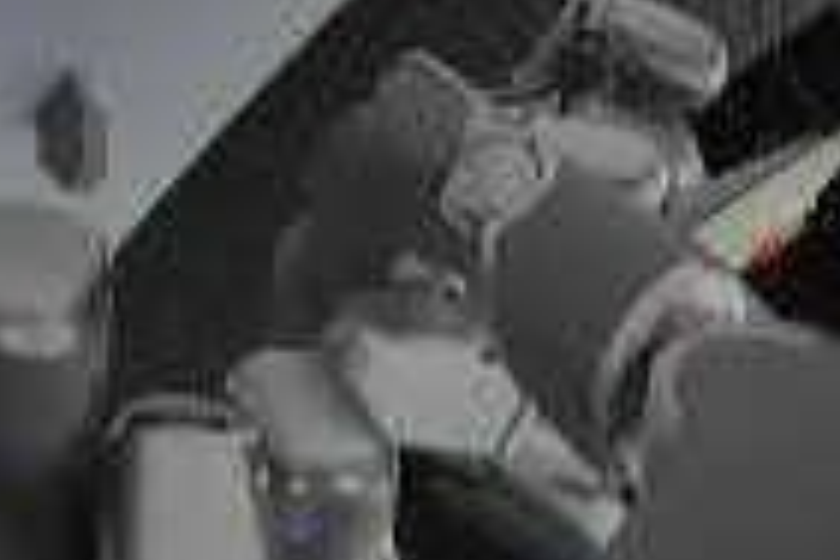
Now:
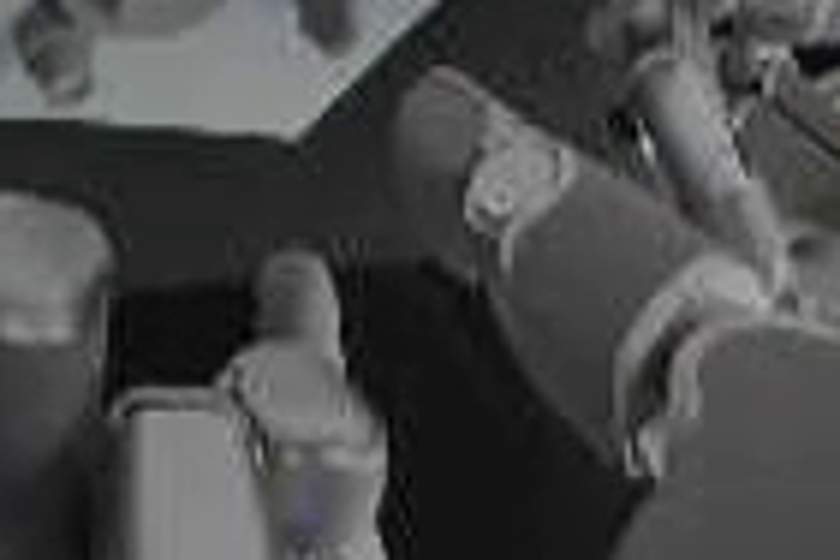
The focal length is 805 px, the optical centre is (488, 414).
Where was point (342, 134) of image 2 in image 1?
[146, 259]
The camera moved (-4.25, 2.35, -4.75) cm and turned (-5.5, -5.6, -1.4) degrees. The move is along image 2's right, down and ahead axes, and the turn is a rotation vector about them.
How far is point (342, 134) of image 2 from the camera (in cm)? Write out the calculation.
Same point in image 1: (146, 259)
Lens distortion: too large to triangulate
Depth by eye ≈ 39.9 cm
